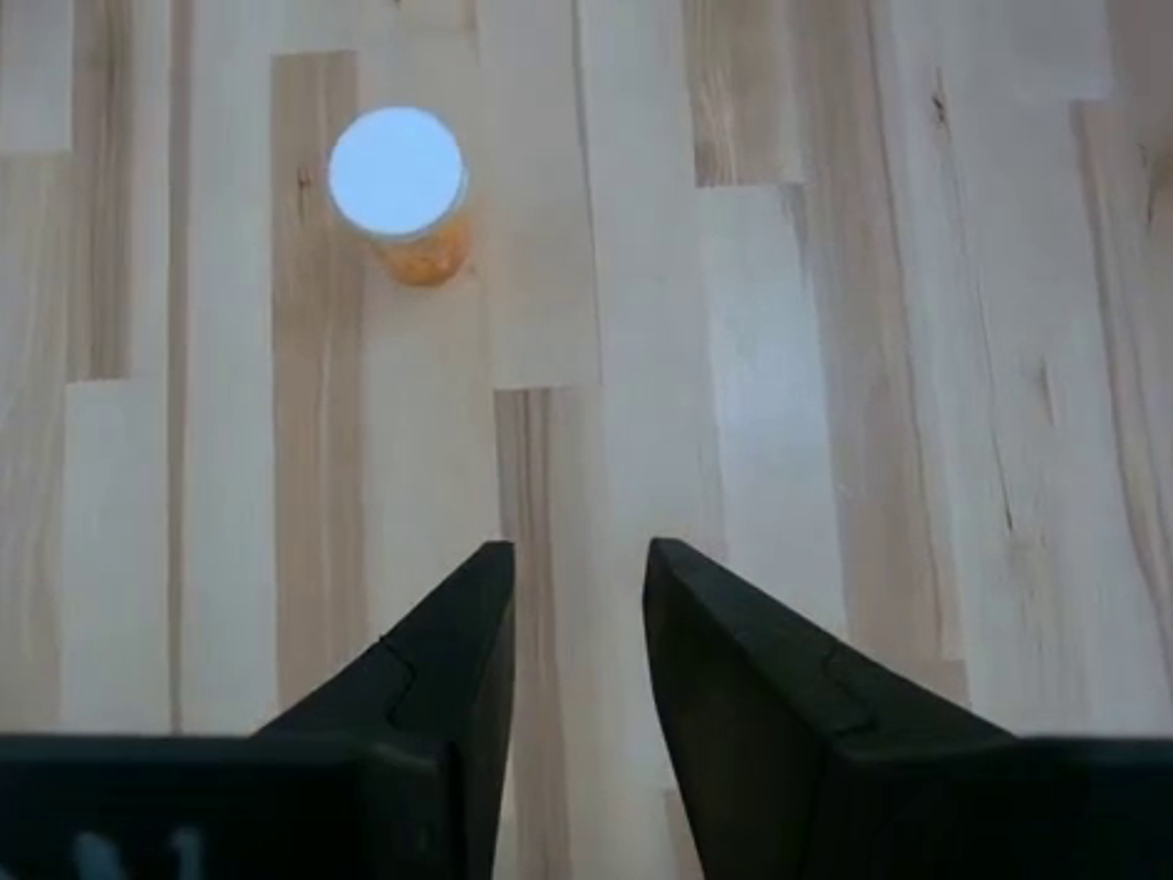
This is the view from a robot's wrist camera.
<question>Does the white cap surpass 3.1 cm in width? (yes/no)</question>
<answer>yes</answer>
<question>If I'm looking through this camera, how far away is the white cap (cm)?</question>
<answer>about 26.8 cm</answer>
